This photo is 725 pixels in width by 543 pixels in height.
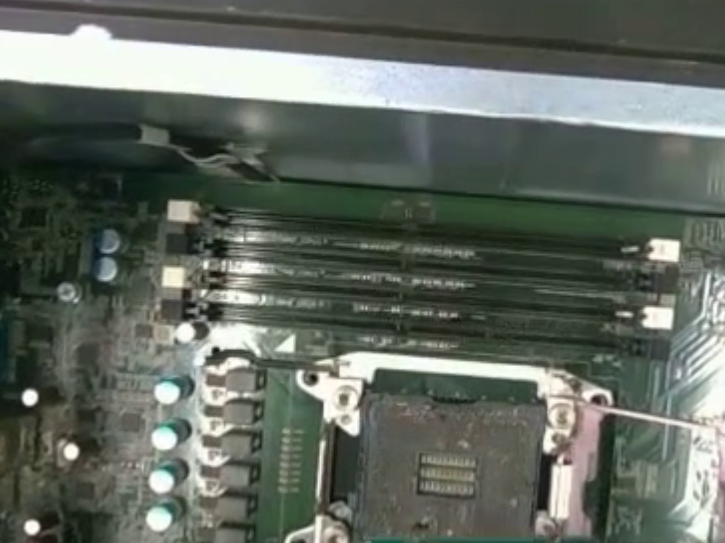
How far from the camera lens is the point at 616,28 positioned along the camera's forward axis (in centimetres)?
10.7

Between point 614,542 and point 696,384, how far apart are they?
59 millimetres

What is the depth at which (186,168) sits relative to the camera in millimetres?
264

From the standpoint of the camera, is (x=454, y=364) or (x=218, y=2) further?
(x=454, y=364)

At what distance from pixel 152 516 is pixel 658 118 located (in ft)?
0.689

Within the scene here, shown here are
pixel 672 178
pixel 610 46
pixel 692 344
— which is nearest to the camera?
pixel 610 46

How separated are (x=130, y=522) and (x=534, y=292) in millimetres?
155

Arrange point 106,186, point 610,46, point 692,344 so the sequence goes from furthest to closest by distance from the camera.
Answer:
point 106,186 → point 692,344 → point 610,46

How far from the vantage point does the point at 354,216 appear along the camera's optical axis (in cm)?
26.2

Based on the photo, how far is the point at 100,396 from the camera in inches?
10.61

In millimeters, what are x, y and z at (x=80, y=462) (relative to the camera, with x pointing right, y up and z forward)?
(-94, -64, 269)

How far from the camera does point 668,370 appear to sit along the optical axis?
250 millimetres

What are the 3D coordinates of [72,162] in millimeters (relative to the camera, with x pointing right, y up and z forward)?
(-92, 34, 265)

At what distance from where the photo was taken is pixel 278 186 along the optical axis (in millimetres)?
265

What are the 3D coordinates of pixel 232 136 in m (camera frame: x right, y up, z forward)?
(-0.036, 0.038, 0.231)

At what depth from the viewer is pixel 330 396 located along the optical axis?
0.258m

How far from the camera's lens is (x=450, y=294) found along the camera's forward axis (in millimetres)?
257

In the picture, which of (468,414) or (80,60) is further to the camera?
(468,414)

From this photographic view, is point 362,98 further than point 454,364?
No

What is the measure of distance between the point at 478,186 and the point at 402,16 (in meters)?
0.137

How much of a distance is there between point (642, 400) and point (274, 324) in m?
0.123

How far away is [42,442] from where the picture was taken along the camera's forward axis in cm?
27.0

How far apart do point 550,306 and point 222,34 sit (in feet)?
0.547
